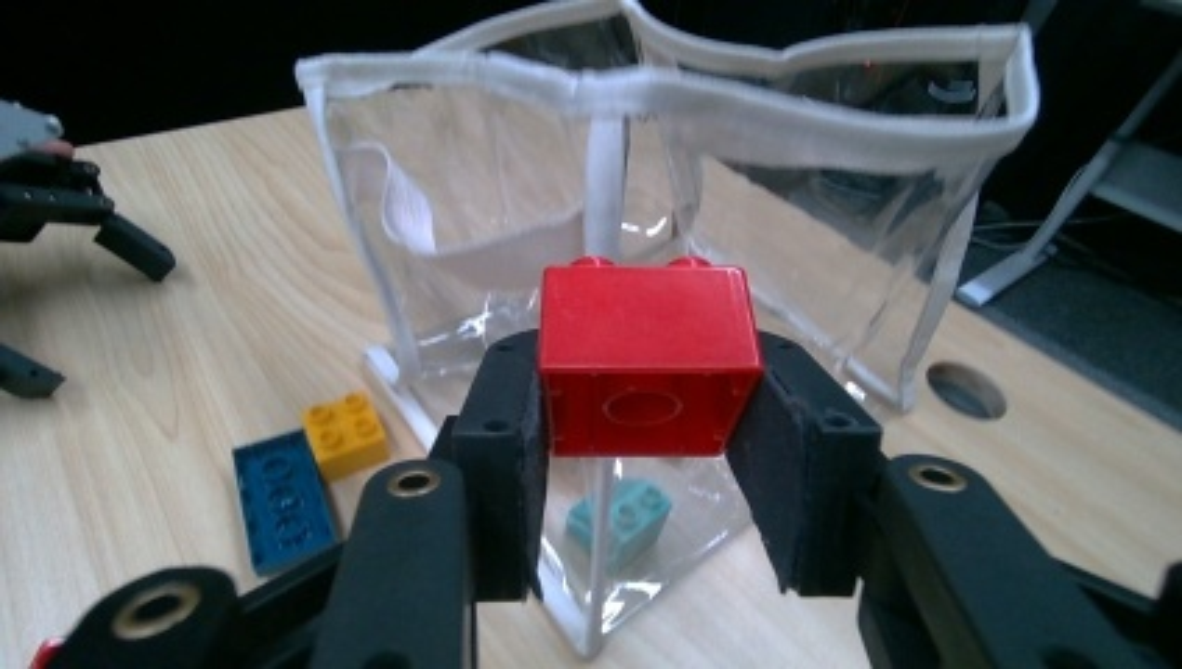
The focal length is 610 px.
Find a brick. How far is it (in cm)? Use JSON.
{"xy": [648, 360], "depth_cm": 9.0}
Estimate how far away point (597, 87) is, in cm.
15.0
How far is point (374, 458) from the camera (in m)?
0.29
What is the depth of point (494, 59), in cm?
19.3
